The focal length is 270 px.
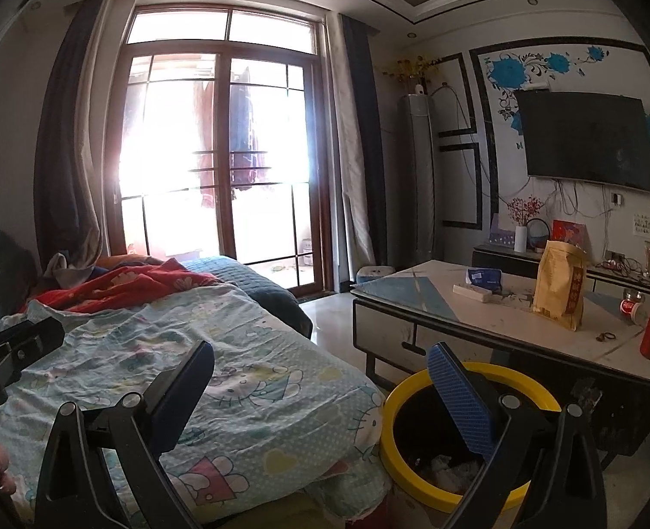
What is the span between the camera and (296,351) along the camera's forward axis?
0.36 meters

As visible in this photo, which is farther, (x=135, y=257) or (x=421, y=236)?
(x=421, y=236)

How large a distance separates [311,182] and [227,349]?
198.1 centimetres

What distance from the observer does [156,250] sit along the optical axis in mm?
1571

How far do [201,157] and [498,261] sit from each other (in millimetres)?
2280

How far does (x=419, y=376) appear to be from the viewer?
14.66 inches

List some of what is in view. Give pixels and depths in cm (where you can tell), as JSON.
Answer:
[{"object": "yellow-brown paper bag", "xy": [561, 286]}, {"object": "can", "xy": [629, 306]}, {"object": "white flat box", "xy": [473, 292], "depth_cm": 86.6}, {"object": "low table", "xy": [432, 290], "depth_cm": 100.4}]

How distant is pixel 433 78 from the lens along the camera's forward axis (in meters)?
2.09

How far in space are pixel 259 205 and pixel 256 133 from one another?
58.6 cm

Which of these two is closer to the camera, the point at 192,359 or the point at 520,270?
the point at 192,359

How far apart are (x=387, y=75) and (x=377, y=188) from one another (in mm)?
1306

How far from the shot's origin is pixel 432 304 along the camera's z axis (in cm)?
86.3

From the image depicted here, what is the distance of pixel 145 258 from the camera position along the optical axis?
1.28 m

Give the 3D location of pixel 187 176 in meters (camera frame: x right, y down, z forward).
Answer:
(-0.970, -0.630, 1.623)

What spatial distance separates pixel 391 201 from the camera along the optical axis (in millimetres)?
2321

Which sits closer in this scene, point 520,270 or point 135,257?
point 135,257

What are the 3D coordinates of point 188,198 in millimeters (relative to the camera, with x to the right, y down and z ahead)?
(-962, -470, 1660)

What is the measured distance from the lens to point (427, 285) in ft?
3.51
